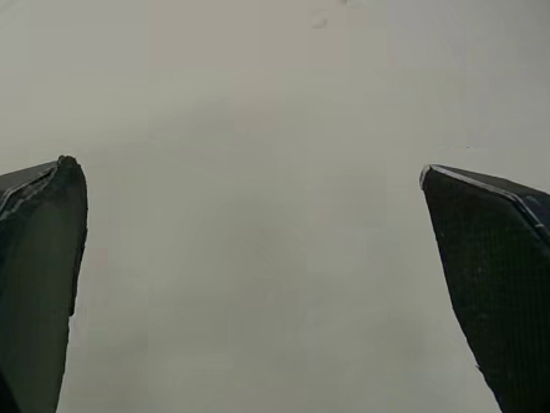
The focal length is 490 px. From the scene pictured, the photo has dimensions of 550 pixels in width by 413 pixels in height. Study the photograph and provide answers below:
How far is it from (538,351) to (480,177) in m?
0.033

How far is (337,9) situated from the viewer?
0.215m

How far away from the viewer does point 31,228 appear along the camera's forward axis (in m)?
0.065

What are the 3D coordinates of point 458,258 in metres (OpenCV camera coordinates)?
(0.032, 0.009, 0.089)

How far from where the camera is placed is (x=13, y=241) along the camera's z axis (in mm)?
60

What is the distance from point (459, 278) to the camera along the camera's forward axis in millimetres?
89

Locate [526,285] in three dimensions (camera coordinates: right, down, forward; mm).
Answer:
(35, 11, 71)

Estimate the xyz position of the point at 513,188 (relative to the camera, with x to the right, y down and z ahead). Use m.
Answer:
(0.037, -0.003, 0.080)

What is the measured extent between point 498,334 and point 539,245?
0.055 ft

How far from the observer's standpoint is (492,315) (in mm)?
79

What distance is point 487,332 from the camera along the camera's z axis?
0.264 feet

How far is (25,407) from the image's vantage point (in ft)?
0.199

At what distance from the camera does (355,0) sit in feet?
0.711

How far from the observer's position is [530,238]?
0.230 ft
